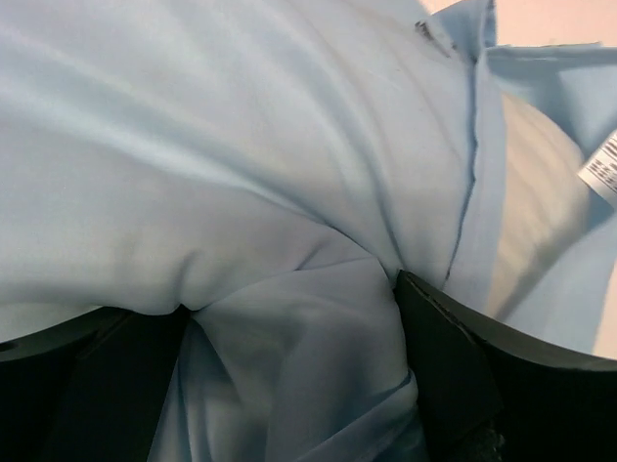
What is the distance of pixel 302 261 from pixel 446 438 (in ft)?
0.216

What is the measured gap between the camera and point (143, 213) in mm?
108

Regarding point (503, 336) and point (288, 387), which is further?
point (288, 387)

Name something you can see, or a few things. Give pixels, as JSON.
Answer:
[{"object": "white barcode label", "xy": [604, 165]}]

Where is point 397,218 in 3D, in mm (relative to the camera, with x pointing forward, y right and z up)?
(144, 34, 5)

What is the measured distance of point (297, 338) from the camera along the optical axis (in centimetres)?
12.1

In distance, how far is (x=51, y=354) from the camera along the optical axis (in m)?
0.070

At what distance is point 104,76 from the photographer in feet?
0.379

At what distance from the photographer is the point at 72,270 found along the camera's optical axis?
0.096 m

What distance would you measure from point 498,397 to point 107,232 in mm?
100

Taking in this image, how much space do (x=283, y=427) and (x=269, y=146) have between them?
8.9cm

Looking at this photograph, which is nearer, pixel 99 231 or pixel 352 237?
pixel 99 231

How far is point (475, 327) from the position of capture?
0.089 m

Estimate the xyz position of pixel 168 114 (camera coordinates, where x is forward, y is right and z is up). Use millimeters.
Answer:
(119, -43, 36)

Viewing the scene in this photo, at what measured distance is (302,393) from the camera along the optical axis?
115 millimetres

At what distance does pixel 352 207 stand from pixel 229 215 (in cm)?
4.5

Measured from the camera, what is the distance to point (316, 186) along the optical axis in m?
0.135

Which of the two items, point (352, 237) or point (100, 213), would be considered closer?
point (100, 213)
